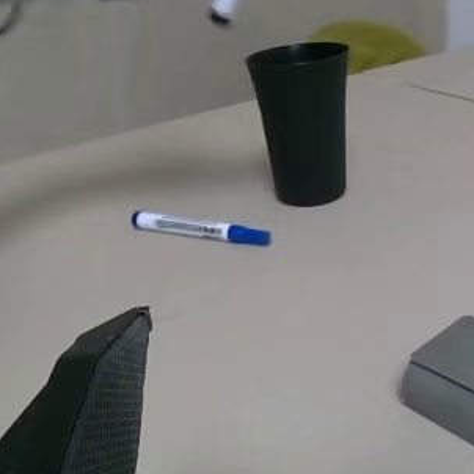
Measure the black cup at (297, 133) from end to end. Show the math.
True span ~ 13.4 cm
Edges: (297, 46), (297, 204)
Span in pixels = 204 - 46 = 158 px
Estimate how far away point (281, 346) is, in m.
0.370
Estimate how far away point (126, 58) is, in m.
1.077
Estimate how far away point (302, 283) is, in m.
0.429
